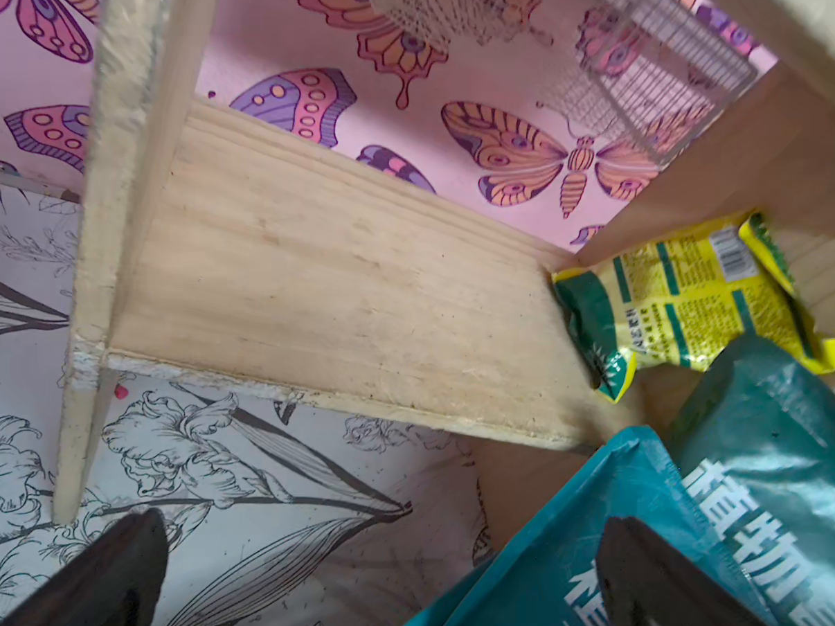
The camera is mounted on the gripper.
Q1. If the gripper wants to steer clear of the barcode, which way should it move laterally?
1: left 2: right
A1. 1: left

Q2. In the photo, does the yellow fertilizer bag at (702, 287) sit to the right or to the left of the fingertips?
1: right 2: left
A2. 1: right

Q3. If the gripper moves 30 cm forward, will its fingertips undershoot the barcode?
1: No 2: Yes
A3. 1: No

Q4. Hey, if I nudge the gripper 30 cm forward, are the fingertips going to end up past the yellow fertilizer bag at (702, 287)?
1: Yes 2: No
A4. 1: Yes

